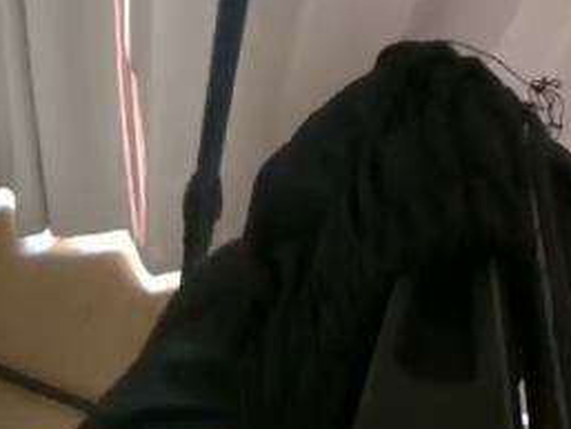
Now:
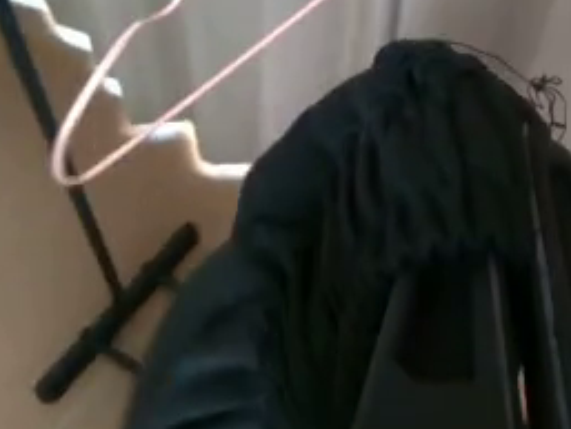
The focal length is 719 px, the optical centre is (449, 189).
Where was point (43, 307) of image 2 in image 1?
out of view
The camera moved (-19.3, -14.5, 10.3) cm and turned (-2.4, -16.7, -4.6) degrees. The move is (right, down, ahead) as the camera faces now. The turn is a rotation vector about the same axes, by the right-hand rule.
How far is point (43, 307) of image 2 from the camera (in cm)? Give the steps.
In image 1: out of view, so can't triangulate
Depth by eye ≈ 134.1 cm
